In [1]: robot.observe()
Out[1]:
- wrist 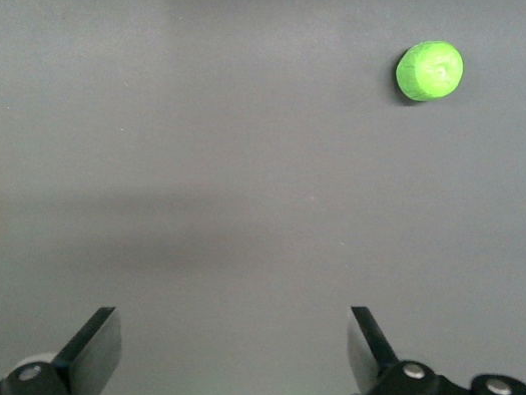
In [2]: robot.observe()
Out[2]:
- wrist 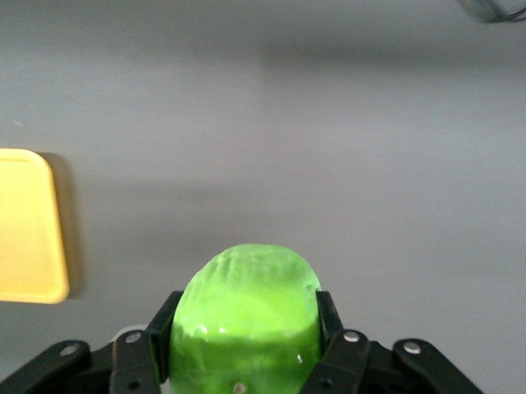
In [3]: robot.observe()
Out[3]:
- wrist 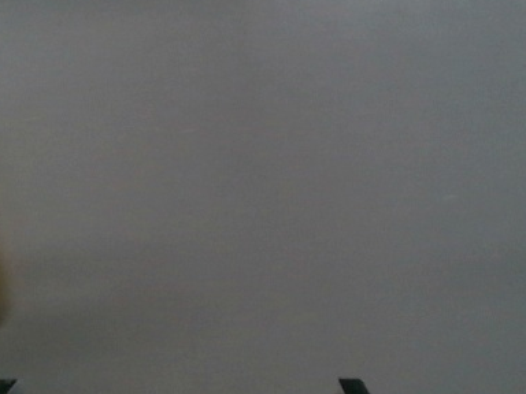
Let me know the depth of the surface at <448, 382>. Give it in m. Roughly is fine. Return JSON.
{"value_m": 0.64}
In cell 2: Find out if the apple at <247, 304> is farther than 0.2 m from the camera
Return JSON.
{"value": false}
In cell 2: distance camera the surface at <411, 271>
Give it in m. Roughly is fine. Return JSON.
{"value_m": 0.50}
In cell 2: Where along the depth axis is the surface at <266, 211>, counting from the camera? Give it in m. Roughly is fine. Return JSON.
{"value_m": 0.50}
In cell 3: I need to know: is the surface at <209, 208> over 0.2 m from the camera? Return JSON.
{"value": true}
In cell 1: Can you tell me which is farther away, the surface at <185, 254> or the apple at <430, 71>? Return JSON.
{"value": "surface at <185, 254>"}
